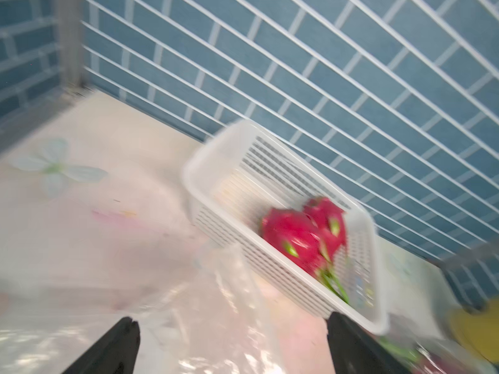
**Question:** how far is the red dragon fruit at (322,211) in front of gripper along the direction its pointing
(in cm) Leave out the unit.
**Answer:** 27.1

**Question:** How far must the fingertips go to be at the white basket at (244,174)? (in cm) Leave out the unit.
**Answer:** 41.6

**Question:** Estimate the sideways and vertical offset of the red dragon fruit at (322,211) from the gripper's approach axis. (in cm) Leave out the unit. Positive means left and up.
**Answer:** -16.3, -10.4

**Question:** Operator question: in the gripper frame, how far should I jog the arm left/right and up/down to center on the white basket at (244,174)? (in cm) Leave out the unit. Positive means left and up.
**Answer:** -2.8, -8.9

